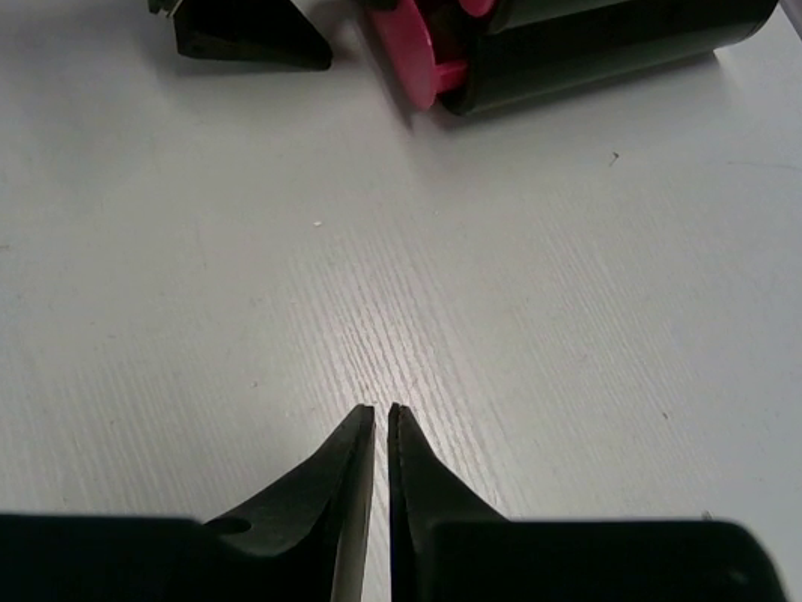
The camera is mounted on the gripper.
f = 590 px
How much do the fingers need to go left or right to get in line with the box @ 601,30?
right: 4.1 inches
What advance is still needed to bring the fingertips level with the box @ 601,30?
approx. 9.2 inches
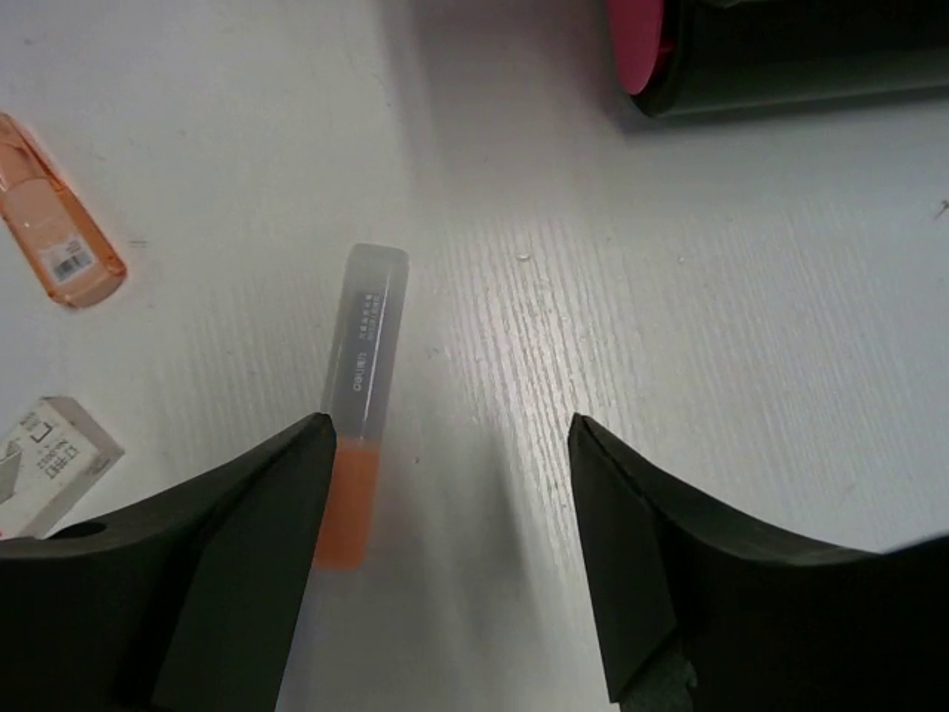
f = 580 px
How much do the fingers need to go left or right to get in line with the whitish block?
left: 5.6 inches
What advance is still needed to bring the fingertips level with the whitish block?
approx. 0.7 inches
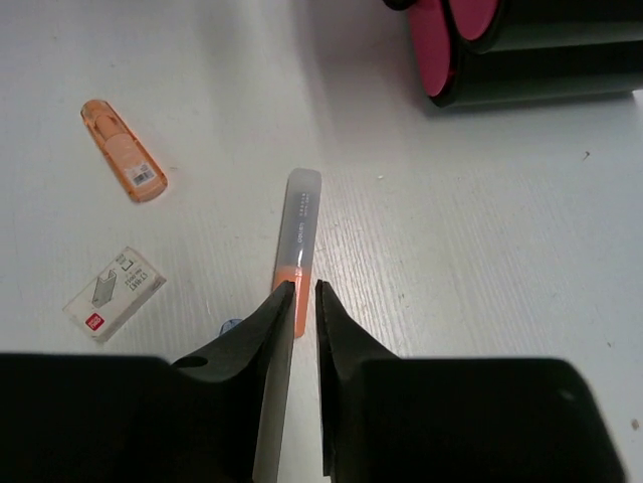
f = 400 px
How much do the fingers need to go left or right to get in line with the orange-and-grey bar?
left: 0.4 inches
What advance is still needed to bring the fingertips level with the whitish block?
approx. 1.9 inches
